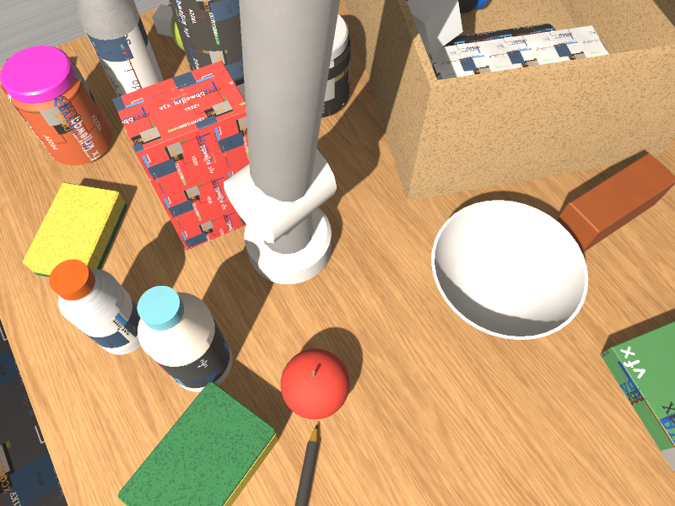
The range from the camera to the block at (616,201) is 0.542 m.
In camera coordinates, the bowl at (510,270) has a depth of 0.556 m.
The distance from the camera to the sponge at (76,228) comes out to 0.549 m.
